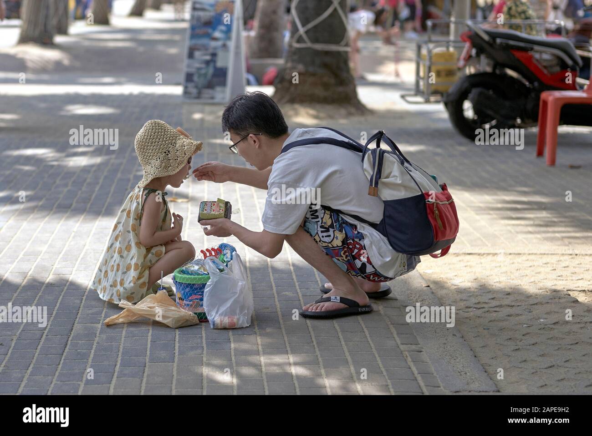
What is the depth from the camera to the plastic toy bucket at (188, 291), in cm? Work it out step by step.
Edges: (200, 274), (200, 321)
Real span across the view ~ 25.9 cm
Span in pixels = 321 - 274 = 47 px
Focal length ~ 770 px
Distance = focal length * real span / span in pixels = 770 * 25.9 / 47 = 424.3 cm
